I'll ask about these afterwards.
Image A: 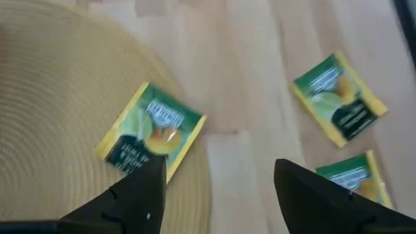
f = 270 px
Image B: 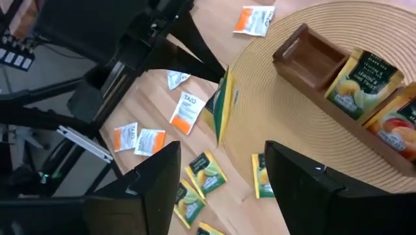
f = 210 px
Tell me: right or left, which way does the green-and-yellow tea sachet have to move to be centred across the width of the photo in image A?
left
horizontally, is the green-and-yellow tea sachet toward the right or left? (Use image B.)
right
